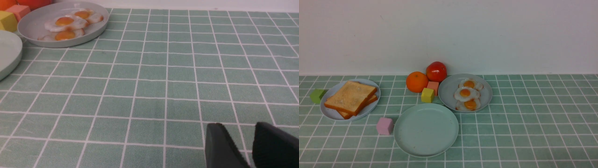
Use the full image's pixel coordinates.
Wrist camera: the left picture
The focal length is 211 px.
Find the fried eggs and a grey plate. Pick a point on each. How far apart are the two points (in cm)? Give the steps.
Fried eggs: at (63, 22), depth ≈ 44.9 cm
Grey plate: at (30, 28), depth ≈ 45.3 cm
Difference across the image ≈ 7.4 cm
Depth difference = 45.3 - 44.9 = 0.4 cm
Total distance = √(difference across the image² + depth difference²) = √(7.4² + 0.4²) = 7.4 cm
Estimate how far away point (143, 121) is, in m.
0.285
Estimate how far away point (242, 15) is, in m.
0.510
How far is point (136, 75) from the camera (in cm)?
35.3
